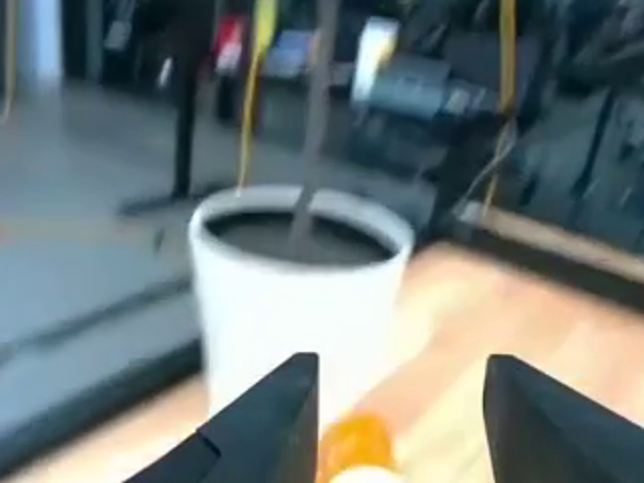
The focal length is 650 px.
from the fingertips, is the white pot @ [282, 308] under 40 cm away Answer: Yes
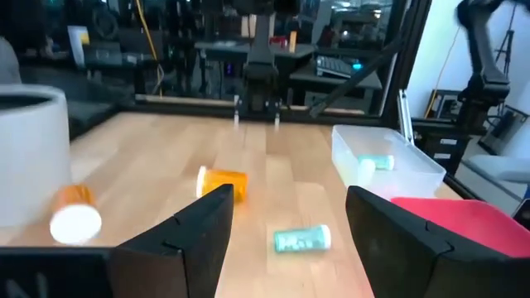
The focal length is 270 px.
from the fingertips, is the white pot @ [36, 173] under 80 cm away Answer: Yes
